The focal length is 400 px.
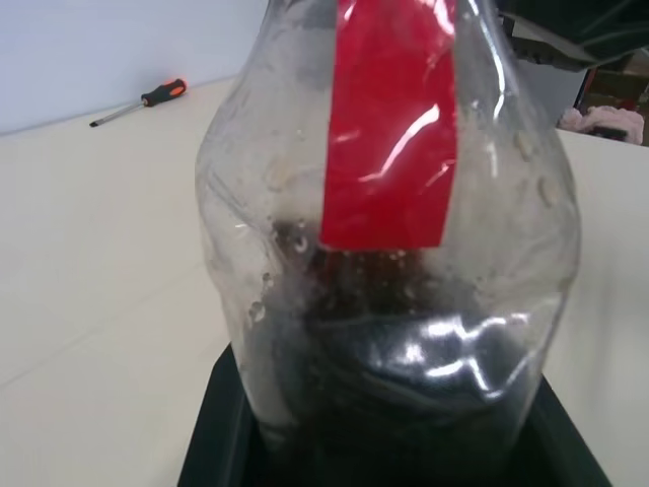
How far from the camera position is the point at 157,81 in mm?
679

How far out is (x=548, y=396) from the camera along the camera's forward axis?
0.071 metres

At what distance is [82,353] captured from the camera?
0.249 meters

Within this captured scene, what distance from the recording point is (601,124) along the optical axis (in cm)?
102.0

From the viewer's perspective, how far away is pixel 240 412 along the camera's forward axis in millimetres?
64

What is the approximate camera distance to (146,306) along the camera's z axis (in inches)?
11.08

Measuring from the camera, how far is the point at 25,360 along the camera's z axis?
0.800ft

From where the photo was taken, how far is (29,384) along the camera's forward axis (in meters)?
0.231
